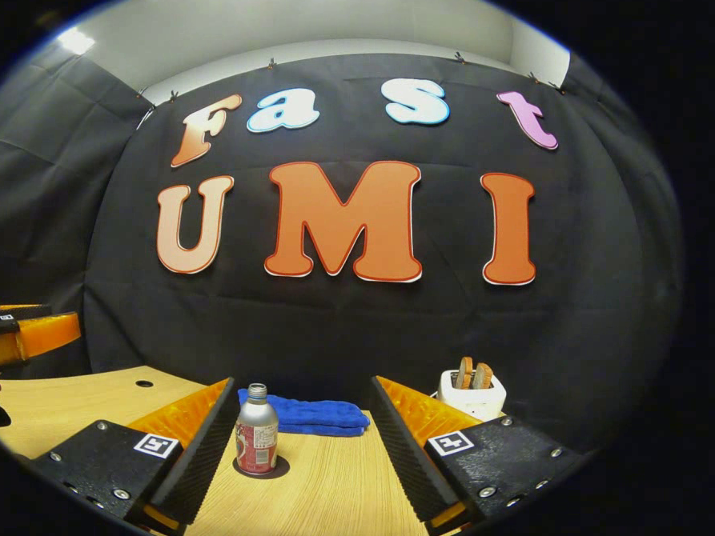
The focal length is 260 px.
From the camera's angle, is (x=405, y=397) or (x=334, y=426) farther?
(x=334, y=426)

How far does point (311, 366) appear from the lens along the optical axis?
530mm

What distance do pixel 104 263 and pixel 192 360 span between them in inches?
19.56

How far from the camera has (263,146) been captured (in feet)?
1.94

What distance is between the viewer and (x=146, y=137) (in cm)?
65.7

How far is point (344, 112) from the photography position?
1.953 ft

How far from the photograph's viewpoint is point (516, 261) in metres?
0.50

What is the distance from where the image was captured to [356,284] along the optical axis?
0.53 metres

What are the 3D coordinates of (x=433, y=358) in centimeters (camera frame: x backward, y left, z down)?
(-50.5, -17.2, 21.4)

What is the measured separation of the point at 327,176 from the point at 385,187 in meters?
0.14

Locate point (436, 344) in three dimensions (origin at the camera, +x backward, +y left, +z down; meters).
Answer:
(-0.506, -0.175, 0.180)

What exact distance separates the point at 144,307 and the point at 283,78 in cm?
99.6

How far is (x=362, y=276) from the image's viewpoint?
524 mm

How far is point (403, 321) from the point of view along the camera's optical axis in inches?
20.39

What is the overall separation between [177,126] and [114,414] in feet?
3.56

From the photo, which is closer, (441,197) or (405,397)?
(405,397)

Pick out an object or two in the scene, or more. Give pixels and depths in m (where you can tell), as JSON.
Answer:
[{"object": "white toaster", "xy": [471, 394], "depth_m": 0.359}, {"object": "dark round coaster", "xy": [281, 468]}, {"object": "wooden table", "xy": [331, 488]}, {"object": "folded blue cloth", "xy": [306, 415], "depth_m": 0.442}, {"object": "small metal water bottle", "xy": [257, 439]}]
